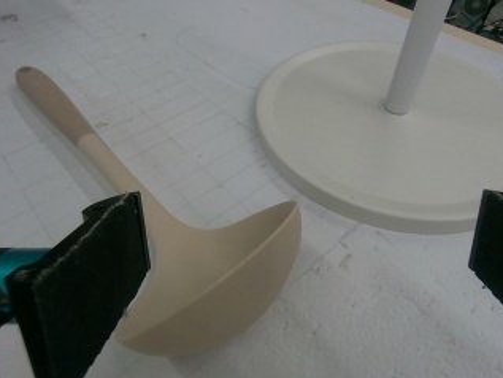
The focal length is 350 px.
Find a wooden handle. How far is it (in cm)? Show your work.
Position in the image: (38, 86)
Opposite edges: (44, 113), (64, 93)
Size in pixels = √((64 − 44)² + (113 − 93)²) = 28 px
True size ≈ 2.1 cm
Depth = focal length × true size ÷ size in pixels = 350 × 2.1 ÷ 28 = 26.2 cm
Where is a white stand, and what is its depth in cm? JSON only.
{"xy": [399, 170], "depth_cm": 21.6}
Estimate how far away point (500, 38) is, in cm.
174.4
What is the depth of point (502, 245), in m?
0.08
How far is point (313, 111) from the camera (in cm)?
25.3
